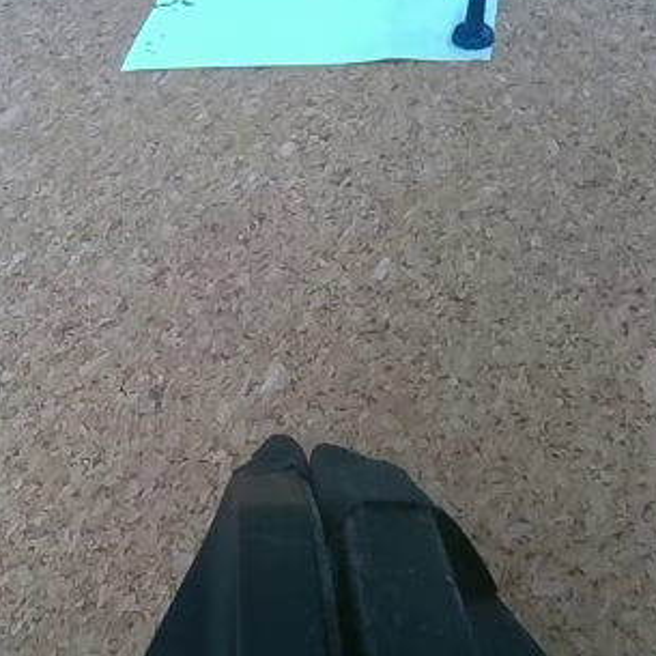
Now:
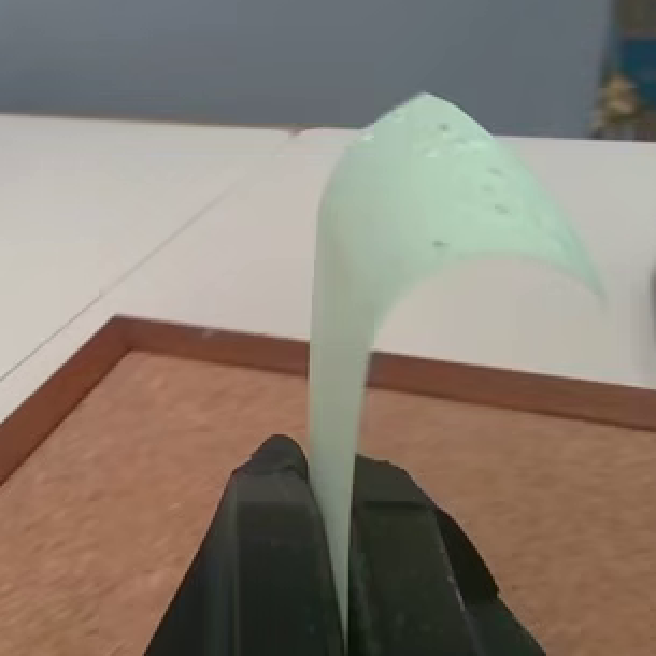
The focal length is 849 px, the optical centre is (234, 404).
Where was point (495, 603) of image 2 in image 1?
on the gripper
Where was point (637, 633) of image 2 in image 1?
[578, 78]
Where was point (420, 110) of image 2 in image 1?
moved
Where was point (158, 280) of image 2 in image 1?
out of view
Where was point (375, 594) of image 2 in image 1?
on the gripper
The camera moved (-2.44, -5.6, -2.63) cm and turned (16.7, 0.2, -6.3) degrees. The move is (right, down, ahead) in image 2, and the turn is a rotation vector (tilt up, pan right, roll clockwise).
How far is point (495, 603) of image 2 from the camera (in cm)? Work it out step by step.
Same point in image 1: it moves with the camera, so can't triangulate
Depth by eye: about 6.7 cm
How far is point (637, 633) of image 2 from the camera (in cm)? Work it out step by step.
Same point in image 1: (578, 78)
Lens distortion: too large to triangulate
Depth by eye: about 18.2 cm
